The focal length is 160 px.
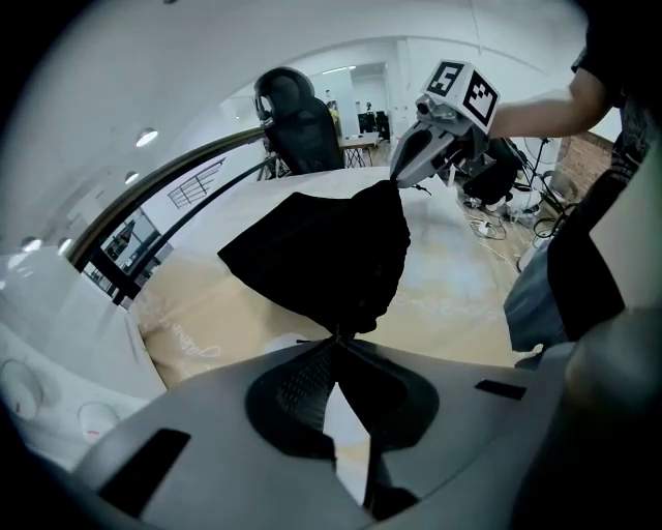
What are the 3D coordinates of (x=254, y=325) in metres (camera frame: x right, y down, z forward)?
(-0.093, 0.074, 0.170)

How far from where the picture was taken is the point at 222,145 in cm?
57.5

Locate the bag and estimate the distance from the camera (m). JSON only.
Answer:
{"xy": [322, 260], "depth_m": 0.198}

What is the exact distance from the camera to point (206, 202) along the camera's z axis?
59.9 centimetres

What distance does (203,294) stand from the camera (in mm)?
221

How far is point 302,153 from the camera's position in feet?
1.89

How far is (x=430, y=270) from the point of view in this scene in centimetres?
17.2

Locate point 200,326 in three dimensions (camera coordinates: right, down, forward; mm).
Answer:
(-193, 91, 179)

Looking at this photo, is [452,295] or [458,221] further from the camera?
[458,221]

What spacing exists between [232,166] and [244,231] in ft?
8.70

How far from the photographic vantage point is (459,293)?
0.14 meters

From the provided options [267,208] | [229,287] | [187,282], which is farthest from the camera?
[267,208]

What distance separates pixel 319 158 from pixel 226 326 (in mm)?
625

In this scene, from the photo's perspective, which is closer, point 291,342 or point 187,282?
point 291,342

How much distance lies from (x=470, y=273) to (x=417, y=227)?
10.6 cm

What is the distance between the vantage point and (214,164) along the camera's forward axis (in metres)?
3.09

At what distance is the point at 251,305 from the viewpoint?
7.48 inches

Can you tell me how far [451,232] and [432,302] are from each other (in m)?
0.13
